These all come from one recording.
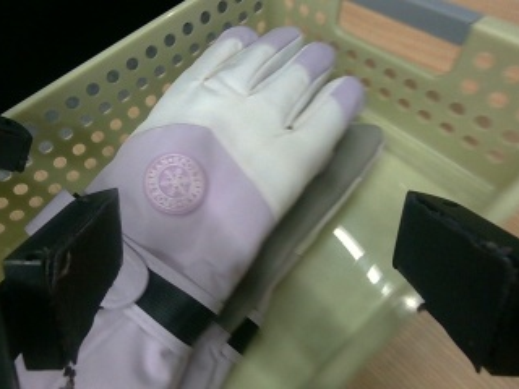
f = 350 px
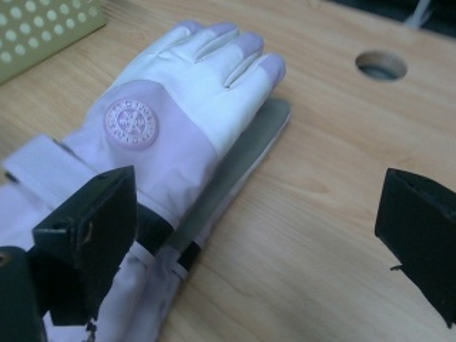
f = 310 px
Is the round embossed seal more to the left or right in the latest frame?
left
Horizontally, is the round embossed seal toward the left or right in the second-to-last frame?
left
